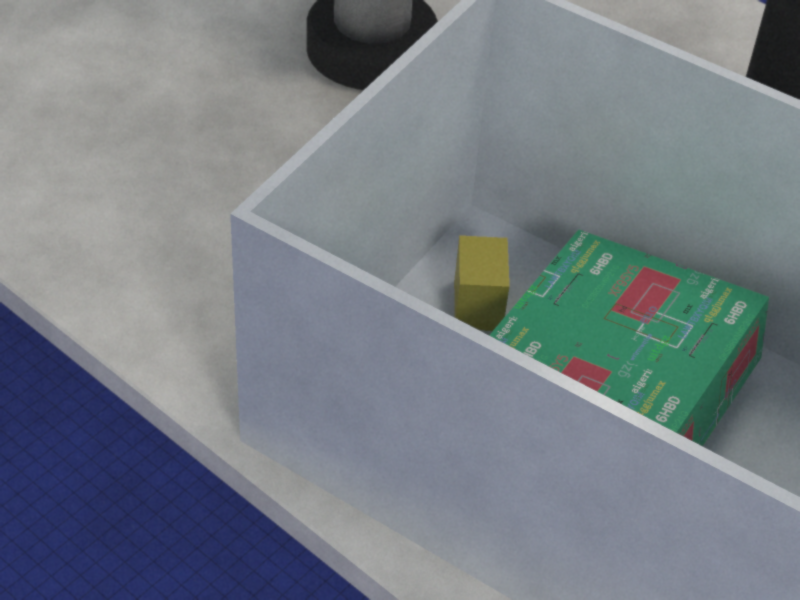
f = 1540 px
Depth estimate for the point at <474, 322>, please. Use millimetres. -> about 1132 mm
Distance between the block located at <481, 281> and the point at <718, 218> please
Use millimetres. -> about 173 mm
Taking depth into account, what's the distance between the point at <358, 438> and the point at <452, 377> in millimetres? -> about 121 mm
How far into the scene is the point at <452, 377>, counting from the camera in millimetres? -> about 876 mm
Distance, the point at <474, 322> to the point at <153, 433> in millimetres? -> about 824 mm
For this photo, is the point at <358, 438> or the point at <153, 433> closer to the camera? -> the point at <358, 438>
